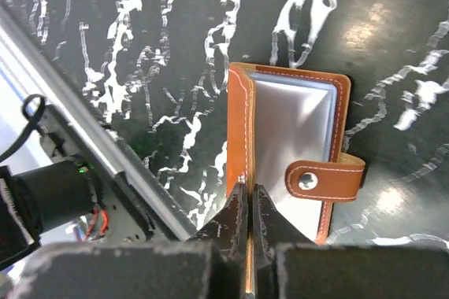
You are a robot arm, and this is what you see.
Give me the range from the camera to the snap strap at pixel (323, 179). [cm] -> 15.8 centimetres.
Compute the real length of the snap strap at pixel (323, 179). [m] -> 0.039 metres.
